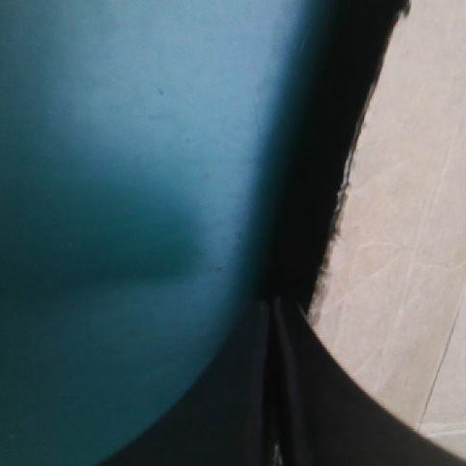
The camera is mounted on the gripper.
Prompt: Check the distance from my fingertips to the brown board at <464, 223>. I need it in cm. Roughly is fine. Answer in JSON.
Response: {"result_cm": 11}

